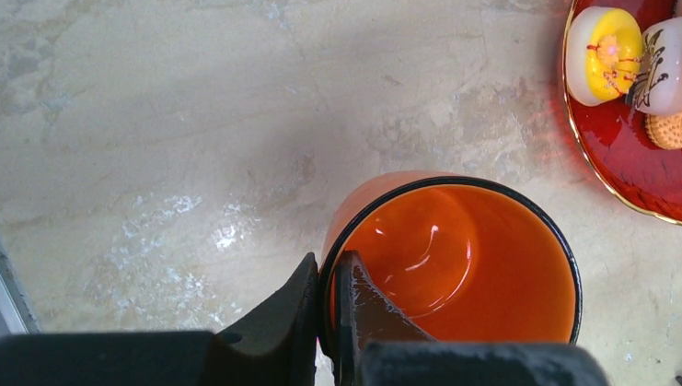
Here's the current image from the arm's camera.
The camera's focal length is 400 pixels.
Which of pixel (412, 60) and pixel (323, 301) is the camera farther from?

pixel (412, 60)

In three-dimensional space, how far apart are pixel (77, 129) and pixel (323, 301) in cm? Number only.

24.4

Give the depth of pixel (310, 324) relative to the camera. Measure in cm. Number only.

8.2

camera to pixel (248, 282) distance pls
Measure in cm. Number only.

28.5

Verify: pixel (77, 129) has smaller depth from the camera than pixel (550, 45). Reply YES or NO.

YES

Find the depth of pixel (39, 320). Measure in cm. Number only.

26.8

